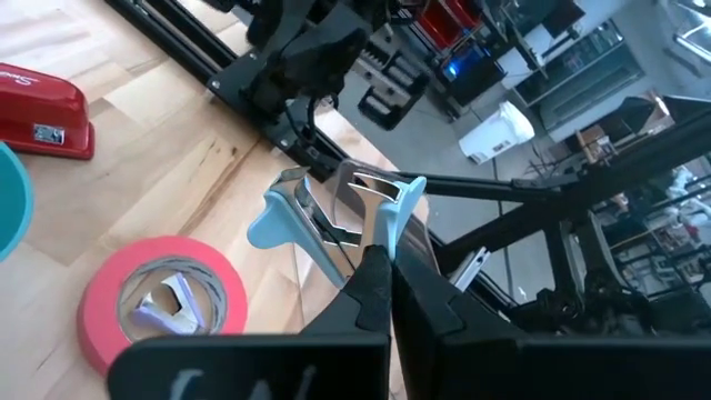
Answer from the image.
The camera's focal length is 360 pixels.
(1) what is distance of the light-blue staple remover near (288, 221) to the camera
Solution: 0.134 metres.
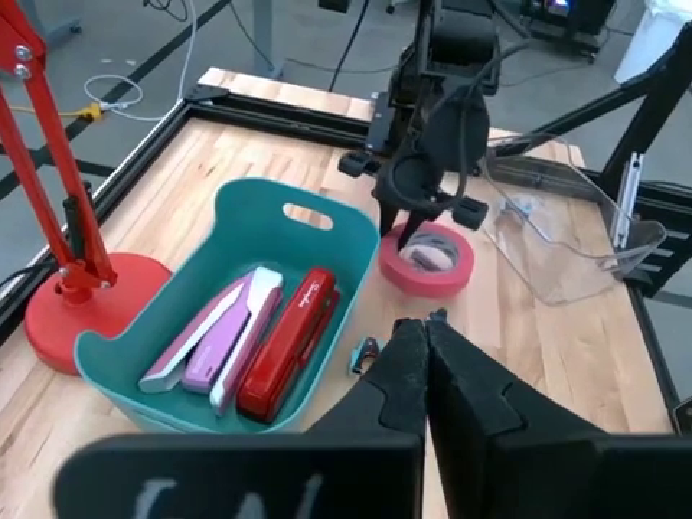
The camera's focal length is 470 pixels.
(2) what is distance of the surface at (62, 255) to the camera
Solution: 0.446 metres.
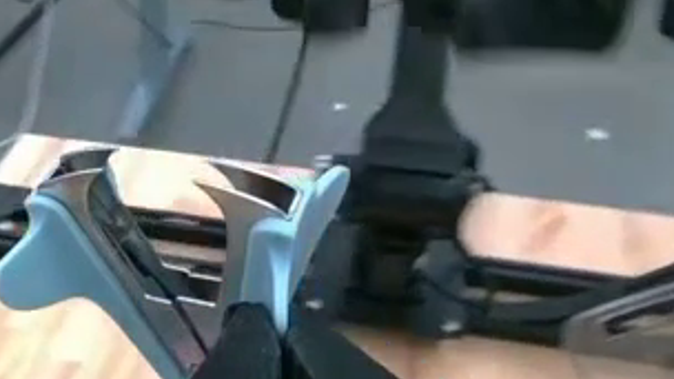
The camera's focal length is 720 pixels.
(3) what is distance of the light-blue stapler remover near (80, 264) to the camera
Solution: 0.120 metres.
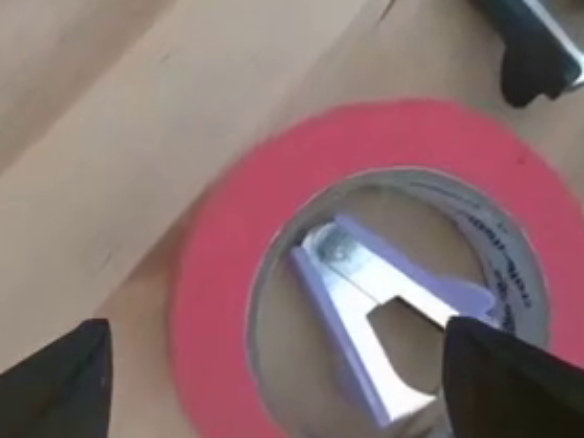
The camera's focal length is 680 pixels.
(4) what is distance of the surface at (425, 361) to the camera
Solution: 0.200 metres.
